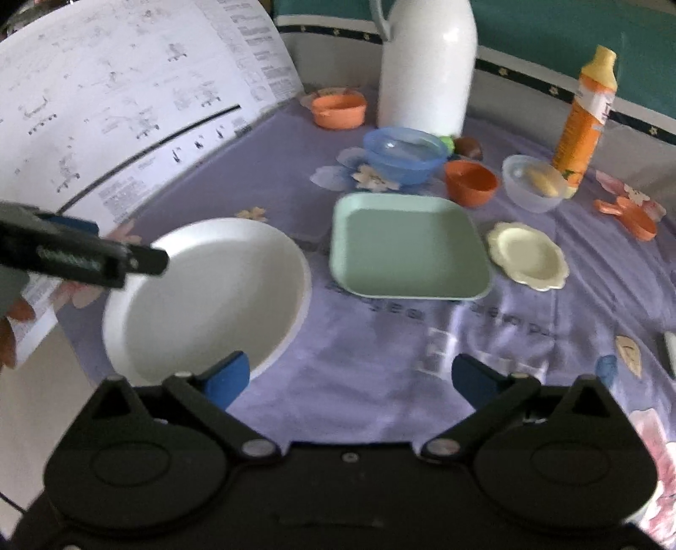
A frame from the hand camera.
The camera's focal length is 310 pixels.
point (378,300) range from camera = 10.1 inches
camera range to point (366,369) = 8.5 inches
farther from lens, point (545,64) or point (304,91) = point (304,91)
